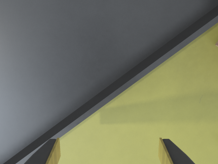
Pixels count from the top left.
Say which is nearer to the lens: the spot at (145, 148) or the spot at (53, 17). The spot at (53, 17) is in front.
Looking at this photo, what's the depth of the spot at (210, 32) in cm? 17.8 cm from the camera.
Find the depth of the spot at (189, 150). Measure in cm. Somewhere near 20.9 cm.
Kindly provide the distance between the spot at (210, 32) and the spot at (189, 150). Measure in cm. Roughly 11.2 cm in a straight line.
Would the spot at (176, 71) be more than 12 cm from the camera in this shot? yes
